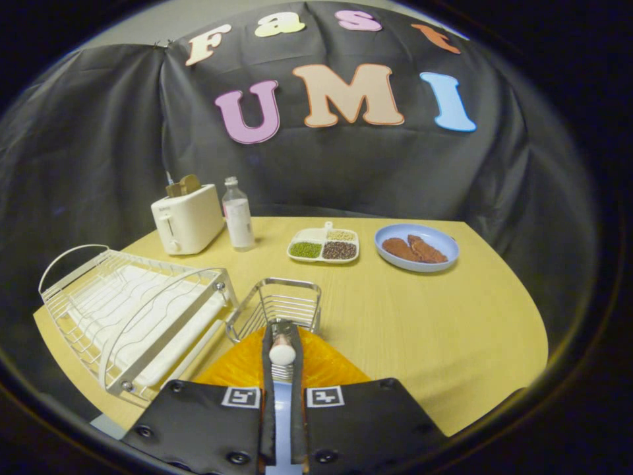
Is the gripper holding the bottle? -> No, it stands on the table
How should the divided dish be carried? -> Level, so nothing spills
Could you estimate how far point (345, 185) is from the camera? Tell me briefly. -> About 768 millimetres.
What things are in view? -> A dish rack, a wire basket, a toaster, a bottle, a divided dish, a blue plate with brown food, a table, a dark curtain and colourful letters.
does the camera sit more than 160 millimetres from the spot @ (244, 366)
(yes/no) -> no
